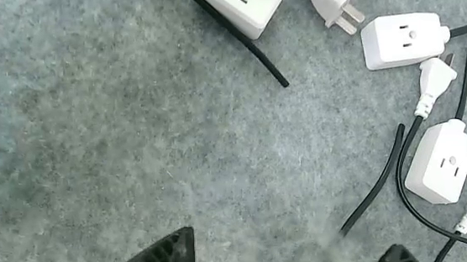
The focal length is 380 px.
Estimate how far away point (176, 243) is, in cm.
12.1
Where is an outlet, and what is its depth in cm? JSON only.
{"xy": [437, 175], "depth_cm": 24.8}
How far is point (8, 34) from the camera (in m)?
0.220
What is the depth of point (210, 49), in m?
0.243
